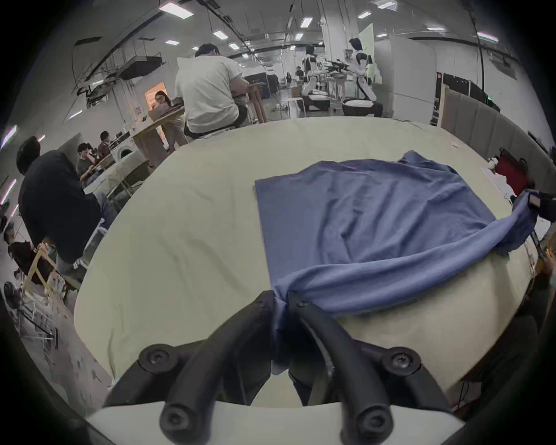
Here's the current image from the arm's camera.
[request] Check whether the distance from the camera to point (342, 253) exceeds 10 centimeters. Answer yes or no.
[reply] Yes.
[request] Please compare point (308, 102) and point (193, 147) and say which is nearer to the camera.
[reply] Point (193, 147).
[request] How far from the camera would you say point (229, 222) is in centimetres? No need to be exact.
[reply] About 34 centimeters.
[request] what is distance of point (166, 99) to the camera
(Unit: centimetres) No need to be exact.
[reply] About 160 centimeters.
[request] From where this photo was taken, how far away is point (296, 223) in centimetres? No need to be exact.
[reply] About 30 centimeters.
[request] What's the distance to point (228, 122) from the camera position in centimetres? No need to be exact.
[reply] About 109 centimeters.
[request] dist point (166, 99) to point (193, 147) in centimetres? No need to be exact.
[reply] About 194 centimeters.
